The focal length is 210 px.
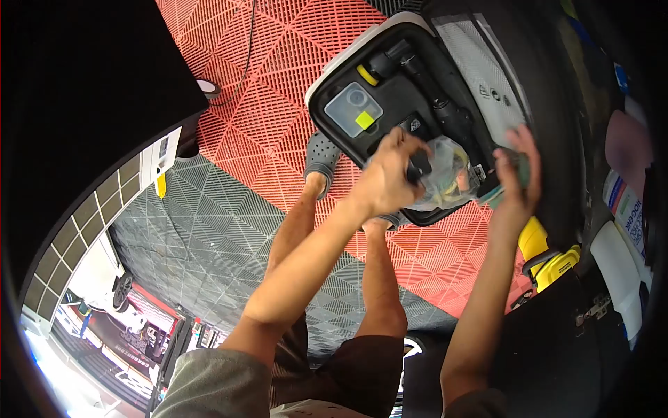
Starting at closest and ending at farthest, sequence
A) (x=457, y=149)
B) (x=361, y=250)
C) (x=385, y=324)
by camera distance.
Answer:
(x=457, y=149), (x=385, y=324), (x=361, y=250)

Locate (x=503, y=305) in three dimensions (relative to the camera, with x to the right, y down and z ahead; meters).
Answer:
(0.231, 0.119, 0.201)

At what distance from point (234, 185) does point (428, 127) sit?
782mm

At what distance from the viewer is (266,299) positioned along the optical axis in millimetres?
234

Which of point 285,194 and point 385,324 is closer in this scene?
point 385,324

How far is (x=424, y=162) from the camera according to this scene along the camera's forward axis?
264 millimetres

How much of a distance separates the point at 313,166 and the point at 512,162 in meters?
0.560

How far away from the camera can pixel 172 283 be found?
2.042m

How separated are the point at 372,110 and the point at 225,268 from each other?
4.655ft

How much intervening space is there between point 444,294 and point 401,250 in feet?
1.926

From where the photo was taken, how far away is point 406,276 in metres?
1.076

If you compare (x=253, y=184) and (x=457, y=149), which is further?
(x=253, y=184)

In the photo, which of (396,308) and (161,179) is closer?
(396,308)

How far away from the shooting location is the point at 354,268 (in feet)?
3.591

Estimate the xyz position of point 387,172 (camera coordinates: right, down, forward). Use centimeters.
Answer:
(6.8, -5.7, 25.9)

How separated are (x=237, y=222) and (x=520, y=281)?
6.173 ft

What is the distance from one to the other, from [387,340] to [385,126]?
470 mm

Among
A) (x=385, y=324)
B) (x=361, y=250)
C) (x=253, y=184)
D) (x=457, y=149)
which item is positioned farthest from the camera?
(x=361, y=250)

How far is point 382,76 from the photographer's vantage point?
282mm

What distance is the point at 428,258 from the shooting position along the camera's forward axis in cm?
97.9

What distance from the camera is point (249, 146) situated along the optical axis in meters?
0.711

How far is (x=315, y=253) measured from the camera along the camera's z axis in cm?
25.6

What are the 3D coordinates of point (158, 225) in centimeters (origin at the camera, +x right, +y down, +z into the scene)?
(-129.4, 6.2, 119.2)
